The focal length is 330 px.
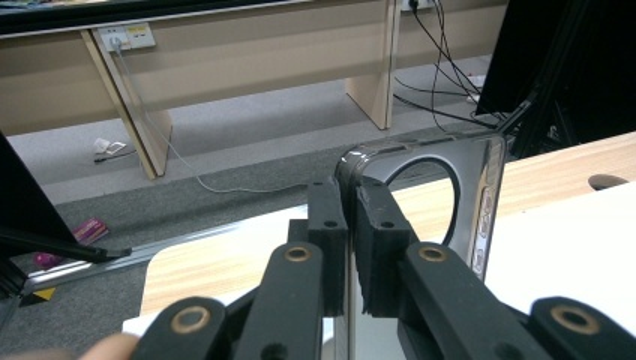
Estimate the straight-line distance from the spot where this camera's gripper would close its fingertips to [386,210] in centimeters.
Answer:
3.0

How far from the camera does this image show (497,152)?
149 mm

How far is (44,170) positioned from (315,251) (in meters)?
2.22

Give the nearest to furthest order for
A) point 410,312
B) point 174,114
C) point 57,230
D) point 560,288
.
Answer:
point 410,312 → point 560,288 → point 57,230 → point 174,114

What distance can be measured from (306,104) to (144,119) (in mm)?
990

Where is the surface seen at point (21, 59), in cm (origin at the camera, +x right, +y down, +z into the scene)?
(-108.4, -44.5, 118.5)

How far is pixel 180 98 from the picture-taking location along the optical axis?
4.713ft

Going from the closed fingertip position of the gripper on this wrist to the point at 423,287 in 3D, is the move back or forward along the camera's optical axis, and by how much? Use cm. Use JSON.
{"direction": "back", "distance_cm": 5.1}

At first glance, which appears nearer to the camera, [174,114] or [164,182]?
[164,182]

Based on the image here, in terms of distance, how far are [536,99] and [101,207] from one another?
1907 mm

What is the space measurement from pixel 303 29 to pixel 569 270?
134.6 centimetres

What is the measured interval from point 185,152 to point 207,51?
2.093ft

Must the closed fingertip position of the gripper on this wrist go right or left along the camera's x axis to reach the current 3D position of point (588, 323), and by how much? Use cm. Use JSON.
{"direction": "right", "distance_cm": 3.6}

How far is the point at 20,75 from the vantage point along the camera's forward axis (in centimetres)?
121.4

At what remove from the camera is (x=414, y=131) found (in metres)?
1.74

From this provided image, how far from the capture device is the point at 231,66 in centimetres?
140.6

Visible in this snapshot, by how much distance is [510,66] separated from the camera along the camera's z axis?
1.30 meters

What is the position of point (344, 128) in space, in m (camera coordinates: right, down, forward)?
(0.151, -0.296, 1.849)

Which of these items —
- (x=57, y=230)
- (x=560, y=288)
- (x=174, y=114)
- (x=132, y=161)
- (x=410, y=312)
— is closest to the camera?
(x=410, y=312)

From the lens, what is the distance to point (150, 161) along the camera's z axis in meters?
1.56

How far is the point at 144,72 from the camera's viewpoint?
52.42 inches

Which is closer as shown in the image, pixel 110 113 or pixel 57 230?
pixel 57 230

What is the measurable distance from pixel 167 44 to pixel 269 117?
31.89 inches

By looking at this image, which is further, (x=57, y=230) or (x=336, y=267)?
(x=57, y=230)

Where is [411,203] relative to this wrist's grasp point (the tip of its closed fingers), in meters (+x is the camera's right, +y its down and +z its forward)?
(0.105, 0.020, 0.284)

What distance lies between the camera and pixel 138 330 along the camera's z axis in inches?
10.64

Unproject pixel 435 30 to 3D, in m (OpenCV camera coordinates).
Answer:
(0.541, -0.687, 1.483)
